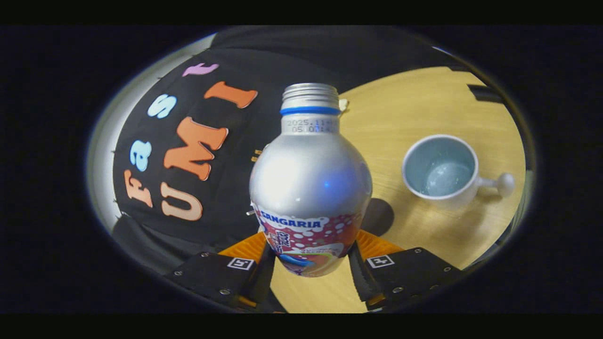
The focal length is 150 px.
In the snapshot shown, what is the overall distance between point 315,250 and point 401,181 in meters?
0.190

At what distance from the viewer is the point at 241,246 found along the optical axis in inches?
3.91

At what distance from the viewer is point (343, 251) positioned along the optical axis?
95mm

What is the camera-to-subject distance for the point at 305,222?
70 mm

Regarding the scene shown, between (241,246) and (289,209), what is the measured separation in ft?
0.223

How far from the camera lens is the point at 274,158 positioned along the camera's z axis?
73 millimetres

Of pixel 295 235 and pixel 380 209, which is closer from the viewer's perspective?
pixel 295 235

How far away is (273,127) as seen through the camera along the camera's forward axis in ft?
2.204

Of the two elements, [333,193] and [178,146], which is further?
[178,146]

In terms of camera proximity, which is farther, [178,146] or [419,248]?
[178,146]

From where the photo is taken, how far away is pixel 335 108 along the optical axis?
0.241 ft

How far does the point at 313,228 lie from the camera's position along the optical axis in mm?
72

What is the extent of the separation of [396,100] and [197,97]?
2.504ft

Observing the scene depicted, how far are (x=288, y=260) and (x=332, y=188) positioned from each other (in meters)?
0.075

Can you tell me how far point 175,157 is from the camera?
1.753 ft

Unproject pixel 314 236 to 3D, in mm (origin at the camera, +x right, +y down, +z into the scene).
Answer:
(5, 37, 76)

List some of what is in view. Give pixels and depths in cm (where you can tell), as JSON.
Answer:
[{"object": "white cup", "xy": [443, 169]}, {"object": "silver bottle", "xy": [311, 183], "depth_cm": 6.6}]

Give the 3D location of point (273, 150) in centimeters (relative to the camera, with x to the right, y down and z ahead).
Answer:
(-1.6, -1.4, 7.6)
